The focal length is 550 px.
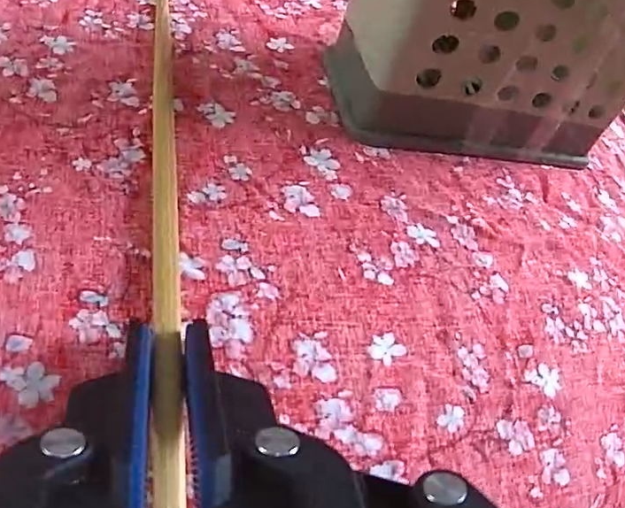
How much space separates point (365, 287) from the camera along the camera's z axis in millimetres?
153

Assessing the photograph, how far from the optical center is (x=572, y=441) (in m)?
0.145

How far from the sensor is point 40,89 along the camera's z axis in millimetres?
157

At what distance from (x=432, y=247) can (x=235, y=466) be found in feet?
0.355

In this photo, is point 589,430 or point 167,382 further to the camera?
point 589,430

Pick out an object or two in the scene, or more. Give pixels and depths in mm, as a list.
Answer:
- grey perforated utensil holder (523, 10): 150 mm

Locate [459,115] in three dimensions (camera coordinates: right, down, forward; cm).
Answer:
(5.4, -4.7, 18.6)

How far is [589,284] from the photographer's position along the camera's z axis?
184 mm

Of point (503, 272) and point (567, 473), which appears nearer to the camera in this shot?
point (567, 473)

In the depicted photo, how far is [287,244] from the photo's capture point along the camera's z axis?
0.500ft

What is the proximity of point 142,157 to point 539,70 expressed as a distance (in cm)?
13.9

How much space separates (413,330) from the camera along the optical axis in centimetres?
15.0

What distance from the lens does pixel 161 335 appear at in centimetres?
12.0

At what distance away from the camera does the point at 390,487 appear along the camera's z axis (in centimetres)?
8.2

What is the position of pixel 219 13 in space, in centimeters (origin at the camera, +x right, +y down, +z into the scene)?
(-3.5, -10.0, 20.8)

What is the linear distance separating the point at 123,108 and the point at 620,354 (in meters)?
0.192

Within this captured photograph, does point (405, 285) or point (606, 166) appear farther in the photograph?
point (606, 166)

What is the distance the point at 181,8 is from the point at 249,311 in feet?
0.453
